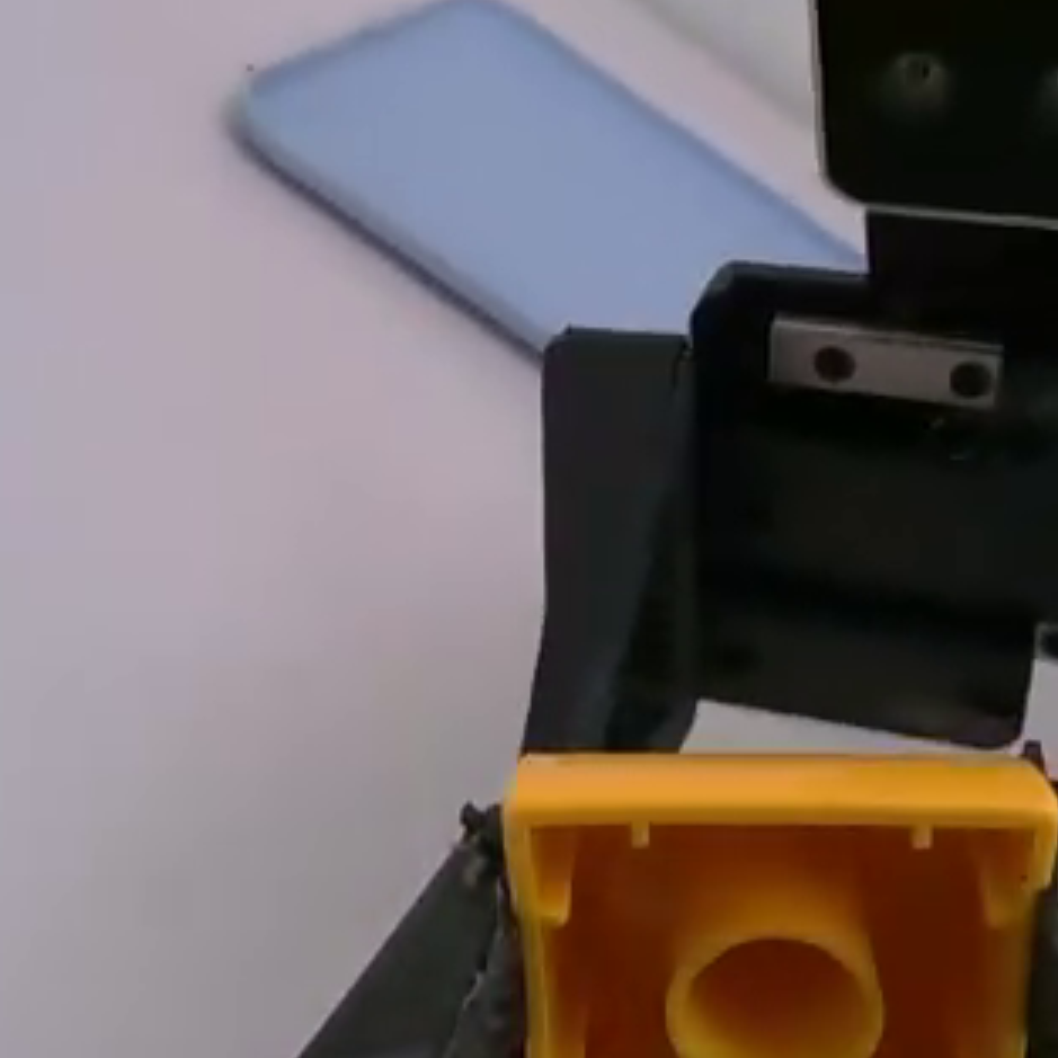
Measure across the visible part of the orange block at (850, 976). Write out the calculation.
Real size ≈ 2.9 cm
Edge pixels: (529, 976), (1025, 976)
Size in the image = 1025 − 529 = 496 px
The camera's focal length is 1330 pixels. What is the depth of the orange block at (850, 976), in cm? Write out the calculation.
Distance from the camera = focal length × real size / size in the image = 1330 × 2.9 / 496 = 7.8 cm
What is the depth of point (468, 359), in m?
0.474
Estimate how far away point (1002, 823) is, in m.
0.075
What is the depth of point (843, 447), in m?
0.185
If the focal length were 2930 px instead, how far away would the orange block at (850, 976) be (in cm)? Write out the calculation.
Distance from the camera = focal length × real size / size in the image = 2930 × 2.9 / 496 = 17.1 cm
